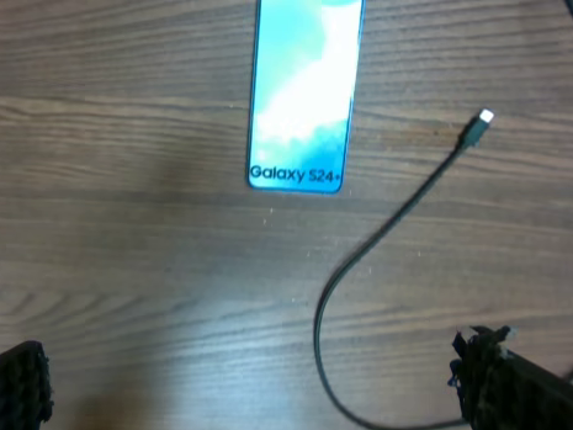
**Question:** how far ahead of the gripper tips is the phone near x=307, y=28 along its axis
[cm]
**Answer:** The phone near x=307, y=28: 24.9 cm.

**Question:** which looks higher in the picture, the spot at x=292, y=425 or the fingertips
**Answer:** The fingertips are higher in the picture.

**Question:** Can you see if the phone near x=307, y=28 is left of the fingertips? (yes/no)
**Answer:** no

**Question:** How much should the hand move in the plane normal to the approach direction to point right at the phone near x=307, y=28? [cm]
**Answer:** Go 4.6 cm right and 7.1 cm up.

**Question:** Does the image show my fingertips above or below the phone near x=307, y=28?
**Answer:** The fingertips appear below the phone near x=307, y=28 in the image.

